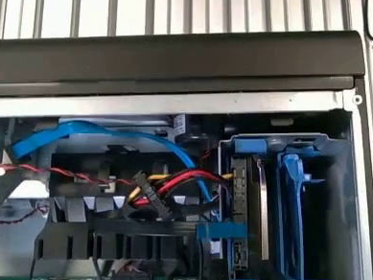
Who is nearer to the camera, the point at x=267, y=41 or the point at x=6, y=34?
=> the point at x=267, y=41
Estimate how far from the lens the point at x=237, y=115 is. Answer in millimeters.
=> 199 mm
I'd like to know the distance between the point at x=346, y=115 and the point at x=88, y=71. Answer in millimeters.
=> 136 mm
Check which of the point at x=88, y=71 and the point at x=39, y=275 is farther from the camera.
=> the point at x=39, y=275
